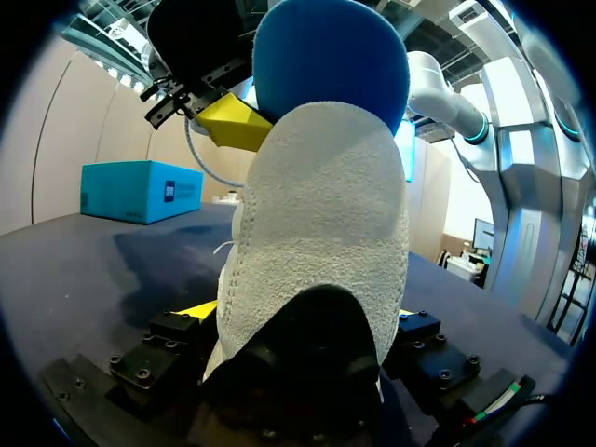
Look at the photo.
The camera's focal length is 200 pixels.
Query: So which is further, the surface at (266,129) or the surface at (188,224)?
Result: The surface at (188,224)
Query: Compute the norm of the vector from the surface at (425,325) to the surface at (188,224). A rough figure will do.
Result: 0.47 m
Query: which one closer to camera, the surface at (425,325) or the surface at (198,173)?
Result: The surface at (425,325)
